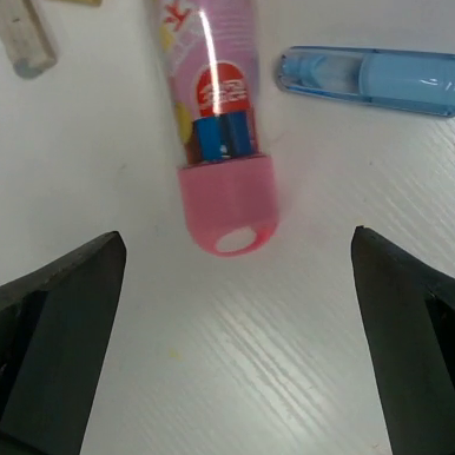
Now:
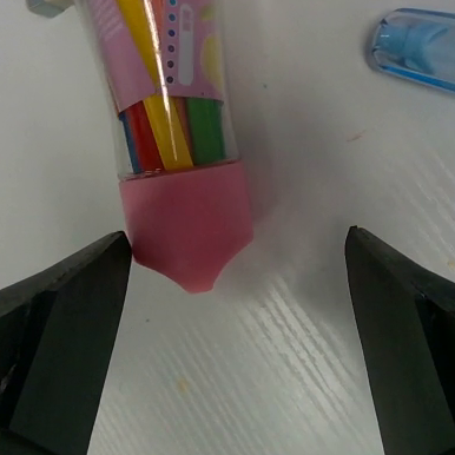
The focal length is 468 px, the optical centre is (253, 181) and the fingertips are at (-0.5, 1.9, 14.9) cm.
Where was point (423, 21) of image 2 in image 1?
[309, 53]
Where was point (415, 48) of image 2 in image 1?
[307, 72]
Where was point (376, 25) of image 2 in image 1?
[279, 59]
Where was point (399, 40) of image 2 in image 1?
[295, 68]
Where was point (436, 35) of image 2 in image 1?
[319, 62]
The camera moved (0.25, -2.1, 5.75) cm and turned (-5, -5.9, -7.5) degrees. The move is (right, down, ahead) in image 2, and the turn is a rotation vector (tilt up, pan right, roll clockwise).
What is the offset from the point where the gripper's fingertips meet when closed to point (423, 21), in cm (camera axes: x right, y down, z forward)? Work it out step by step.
In image 1: (309, 53)
Lens distortion: small
Corrected for the turn = (309, 53) rotated by (5, 5.9, 7.5) degrees = (381, 17)
Shift in x = 381 - 423 = -42 px
Pixels from centre = 381 - 253 = 128 px
Depth = (focal length × move right - pixels from centre × move ahead) / shift = (468 × 0.25 - 128 × 5.75) / (-42) = (117 - 736) / (-42) = -619 / (-42) = 14.7 cm
Right of the camera = (x - centre x) × depth / focal length = (423 - 253) × 14.7 / 468 = 5.3 cm
Down from the camera = (y - centre y) × depth / focal length = (21 - 181) × 14.7 / 468 = -5.0 cm
From the fingertips = (right, down, depth) - fingertips = (5.3, -5.0, 14.7) - (-0.5, 1.9, 14.9) = (5.8, -6.9, -0.2) cm
Would closing now pinch that exact spot? no
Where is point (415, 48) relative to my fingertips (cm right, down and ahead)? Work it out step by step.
In image 1: (307, 72)
Lens distortion: small
Corrected for the turn = (307, 72) rotated by (5, 5.9, 7.5) degrees = (376, 37)
Shift in x = 376 - 415 = -39 px
Pixels from centre = 376 - 253 = 123 px
Depth = (focal length × move right - pixels from centre × move ahead) / shift = (468 × 0.25 - 123 × 5.75) / (-39) = (117 - 707.25) / (-39) = -590.25 / (-39) = 15.1 cm
Right of the camera = (x - centre x) × depth / focal length = (415 - 253) × 15.1 / 468 = 5.2 cm
Down from the camera = (y - centre y) × depth / focal length = (48 - 181) × 15.1 / 468 = -4.3 cm
From the fingertips = (right, down, depth) - fingertips = (5.2, -4.3, 15.1) - (-0.5, 1.9, 14.9) = (5.7, -6.2, 0.2) cm
Would closing now pinch that exact spot? no
